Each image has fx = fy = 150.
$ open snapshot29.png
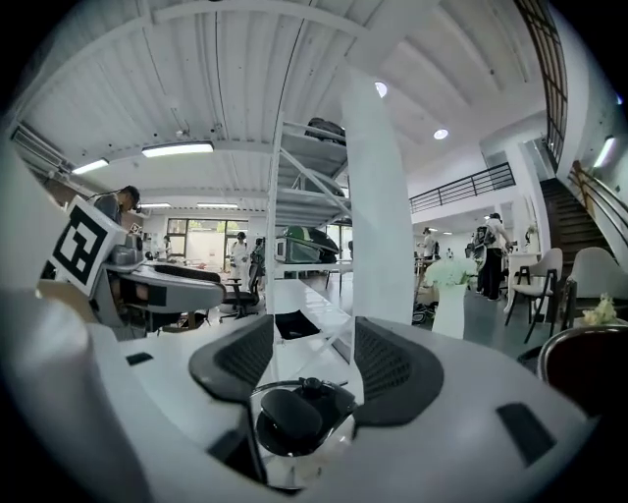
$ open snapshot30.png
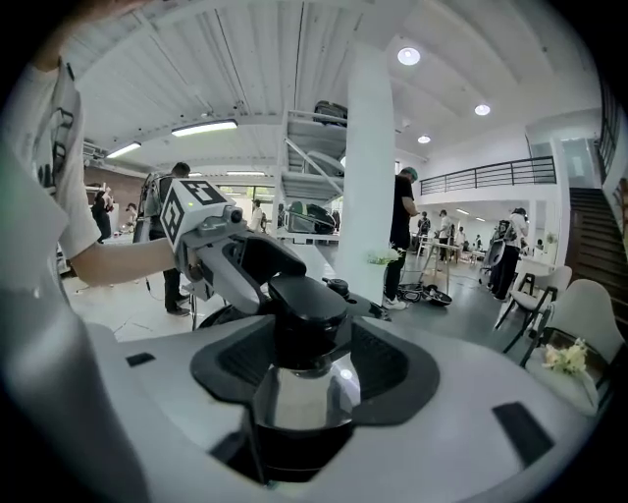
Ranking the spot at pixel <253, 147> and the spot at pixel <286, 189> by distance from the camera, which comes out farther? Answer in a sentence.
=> When the spot at pixel <253, 147> and the spot at pixel <286, 189> are compared by camera distance, the farther is the spot at pixel <253, 147>.
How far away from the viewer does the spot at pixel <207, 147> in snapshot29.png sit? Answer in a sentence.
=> The photo places the spot at pixel <207, 147> in snapshot29.png at a depth of 1.57 m.
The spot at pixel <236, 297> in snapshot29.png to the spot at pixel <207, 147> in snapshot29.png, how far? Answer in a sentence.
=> The spot at pixel <236, 297> in snapshot29.png and the spot at pixel <207, 147> in snapshot29.png are 2.18 m apart.
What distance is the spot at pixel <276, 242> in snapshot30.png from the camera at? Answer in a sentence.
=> Seen from the camera, the spot at pixel <276, 242> in snapshot30.png lies at a depth of 0.21 m.
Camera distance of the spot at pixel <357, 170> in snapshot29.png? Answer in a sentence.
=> The distance from the camera to the spot at pixel <357, 170> in snapshot29.png is 0.76 m.
